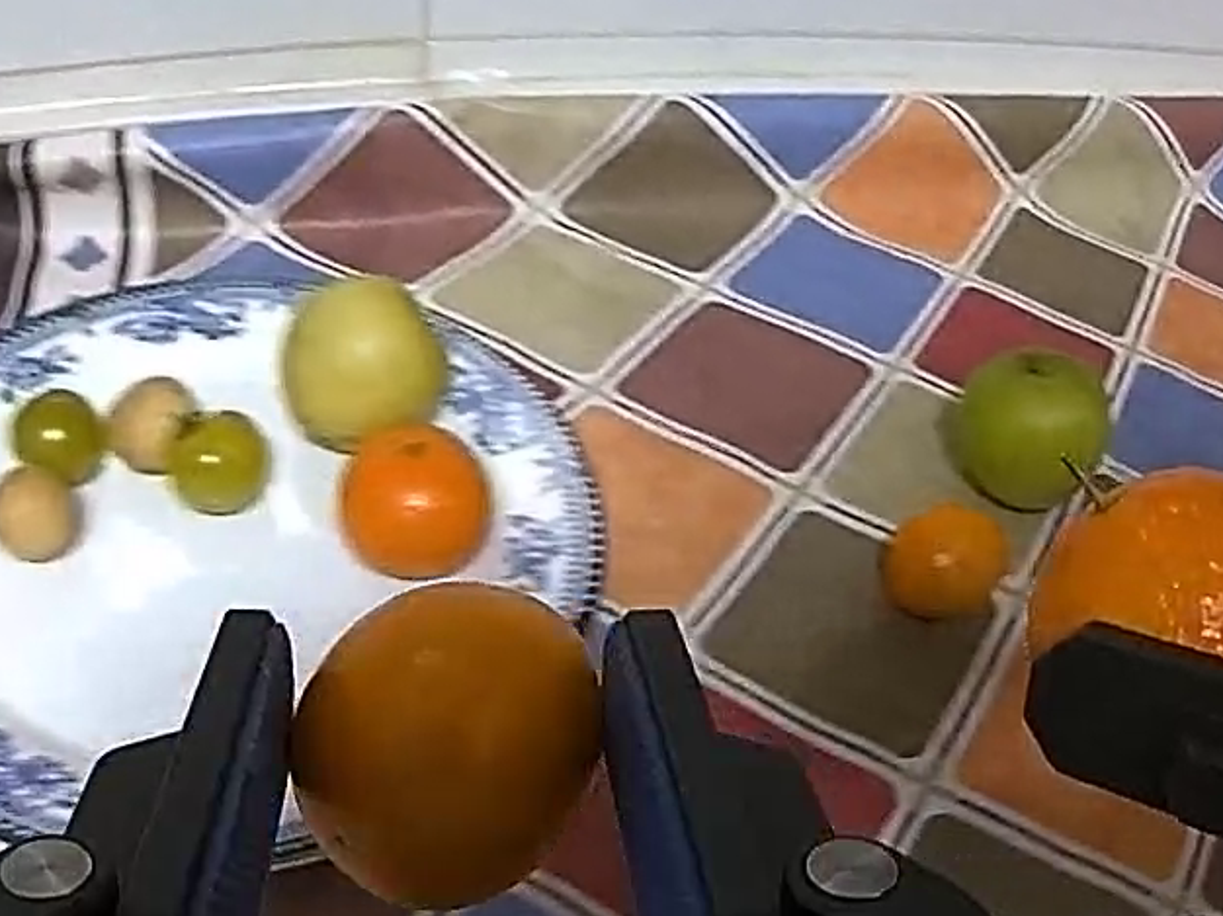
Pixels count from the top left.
Prompt: If the camera rolled a half turn around its lens axis, which side of the image would the green fruit seen at (1028, 428) be on, left or right?
[A] left
[B] right
Response: A

Prompt: Which of the orange seen at (442, 745) or the green fruit seen at (1028, 428) could a straight wire from the camera reach using the shorter length?
[A] the orange
[B] the green fruit
Response: A

Prompt: With image x growing to the right, if the target is the green fruit seen at (1028, 428) and the gripper is at the orange seen at (442, 745), is the error (target x minus gripper x) positive or negative?
[A] positive
[B] negative
Response: A

Prompt: Would the green fruit seen at (1028, 428) need a longer hook than the orange seen at (442, 745) to pull it in to the camera?
[A] yes
[B] no
Response: A

